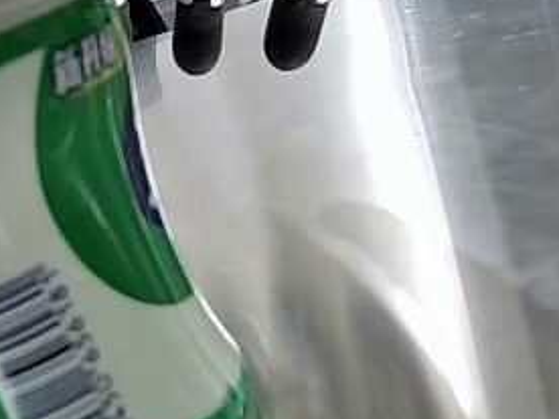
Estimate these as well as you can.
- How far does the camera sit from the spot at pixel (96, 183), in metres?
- It's 0.089 metres away.
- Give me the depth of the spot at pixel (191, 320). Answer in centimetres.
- I'd say 11.1 centimetres.
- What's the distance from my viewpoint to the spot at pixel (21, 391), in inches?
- Estimated at 3.7 inches.
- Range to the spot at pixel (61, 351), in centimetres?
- 9.5 centimetres, roughly.
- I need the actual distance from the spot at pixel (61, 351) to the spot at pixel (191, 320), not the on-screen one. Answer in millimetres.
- That's roughly 24 millimetres.
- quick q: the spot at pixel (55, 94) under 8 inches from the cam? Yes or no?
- yes
